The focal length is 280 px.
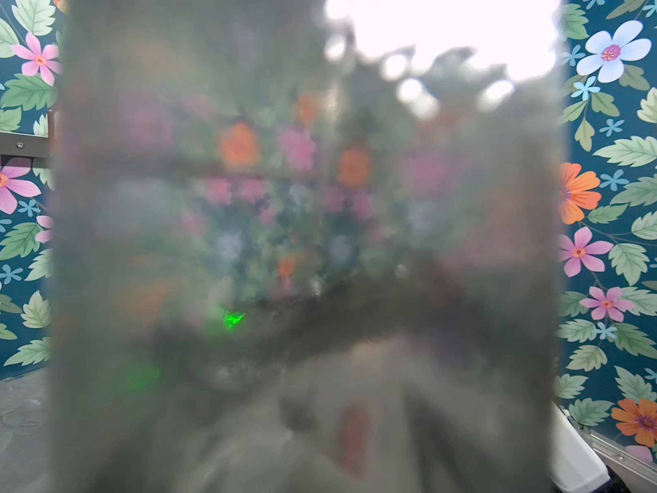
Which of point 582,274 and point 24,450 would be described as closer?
point 24,450

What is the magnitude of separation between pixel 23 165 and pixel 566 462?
31.62 inches

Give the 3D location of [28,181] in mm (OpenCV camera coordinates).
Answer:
(-504, -103, 411)

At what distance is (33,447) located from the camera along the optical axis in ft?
1.140

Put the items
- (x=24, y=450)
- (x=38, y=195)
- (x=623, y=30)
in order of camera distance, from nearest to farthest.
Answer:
(x=24, y=450)
(x=38, y=195)
(x=623, y=30)

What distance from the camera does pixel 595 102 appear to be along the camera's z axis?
55.5 cm

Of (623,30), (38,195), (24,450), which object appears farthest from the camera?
(623,30)

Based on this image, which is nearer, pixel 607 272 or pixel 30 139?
pixel 30 139

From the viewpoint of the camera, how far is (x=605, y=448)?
614 millimetres

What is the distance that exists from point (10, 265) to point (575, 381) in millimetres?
1106

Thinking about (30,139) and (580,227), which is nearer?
(30,139)

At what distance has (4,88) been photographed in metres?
0.359

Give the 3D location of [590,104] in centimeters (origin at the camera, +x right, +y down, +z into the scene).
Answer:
(47.5, -24.3, 55.8)

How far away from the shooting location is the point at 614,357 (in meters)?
0.598

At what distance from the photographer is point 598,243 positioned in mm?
581

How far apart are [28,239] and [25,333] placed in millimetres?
170

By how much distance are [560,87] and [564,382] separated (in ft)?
1.821

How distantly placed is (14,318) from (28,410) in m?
0.159

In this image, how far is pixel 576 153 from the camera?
576 millimetres

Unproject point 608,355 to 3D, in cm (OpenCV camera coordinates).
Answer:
(54.7, 20.2, 60.1)

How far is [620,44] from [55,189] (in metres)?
0.893

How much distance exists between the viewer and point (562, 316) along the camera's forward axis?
623 millimetres

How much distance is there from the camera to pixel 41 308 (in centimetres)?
46.2
